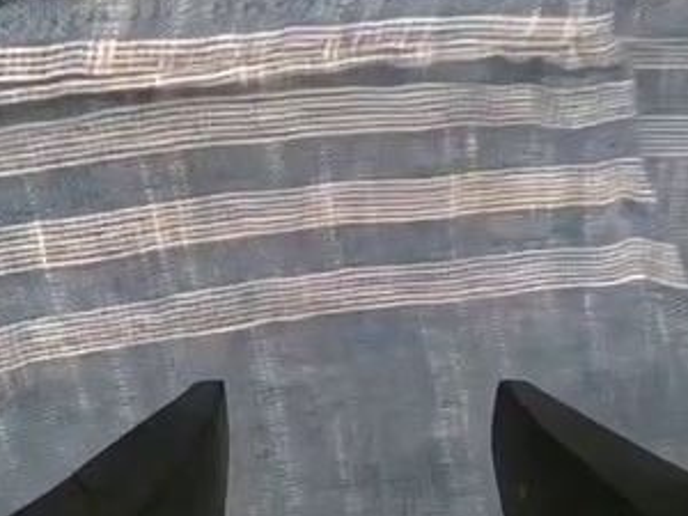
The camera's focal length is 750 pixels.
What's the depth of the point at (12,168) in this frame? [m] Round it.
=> Roughly 0.12 m.
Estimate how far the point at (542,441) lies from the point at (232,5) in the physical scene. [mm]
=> I get 88 mm.
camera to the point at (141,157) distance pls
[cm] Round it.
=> It's 13 cm away.
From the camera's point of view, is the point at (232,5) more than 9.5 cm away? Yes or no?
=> Yes
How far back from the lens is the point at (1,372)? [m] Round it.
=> Around 0.13 m.
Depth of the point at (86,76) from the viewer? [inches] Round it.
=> 5 in or so.
